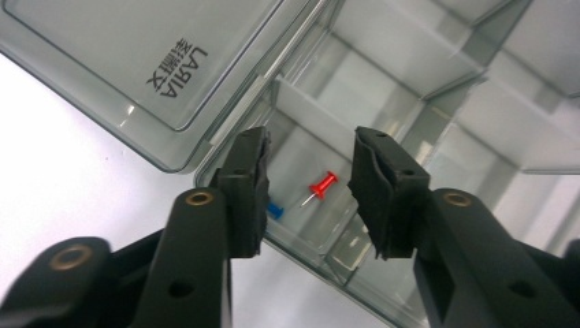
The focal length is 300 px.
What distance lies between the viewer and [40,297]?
48 millimetres

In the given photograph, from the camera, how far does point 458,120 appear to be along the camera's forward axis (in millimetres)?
151

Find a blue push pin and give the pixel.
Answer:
[274,209]

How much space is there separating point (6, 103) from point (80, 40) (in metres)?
0.047

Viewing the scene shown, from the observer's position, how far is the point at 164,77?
12.5 cm

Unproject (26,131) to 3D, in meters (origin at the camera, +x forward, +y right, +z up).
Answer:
(0.138, -0.123, 0.015)

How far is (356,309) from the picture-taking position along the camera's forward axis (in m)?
0.146

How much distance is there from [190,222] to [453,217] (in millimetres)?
58

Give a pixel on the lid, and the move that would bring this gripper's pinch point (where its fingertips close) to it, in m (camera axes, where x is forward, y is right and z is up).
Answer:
(137, 62), offset (0.016, -0.076, 0.046)

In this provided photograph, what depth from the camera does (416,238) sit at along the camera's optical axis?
0.078 metres

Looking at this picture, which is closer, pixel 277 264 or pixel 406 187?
pixel 406 187

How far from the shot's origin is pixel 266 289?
0.143 metres

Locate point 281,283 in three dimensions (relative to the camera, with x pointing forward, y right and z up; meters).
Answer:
(0.144, -0.004, -0.058)

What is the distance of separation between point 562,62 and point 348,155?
114 millimetres

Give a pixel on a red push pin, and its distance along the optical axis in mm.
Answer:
(322, 186), 144 mm

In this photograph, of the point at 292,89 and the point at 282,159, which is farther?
the point at 282,159

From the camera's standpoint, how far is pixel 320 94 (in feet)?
0.487

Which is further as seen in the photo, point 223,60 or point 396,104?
point 396,104

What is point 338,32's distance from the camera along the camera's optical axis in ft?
0.479

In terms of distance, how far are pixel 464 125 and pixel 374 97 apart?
4.9cm
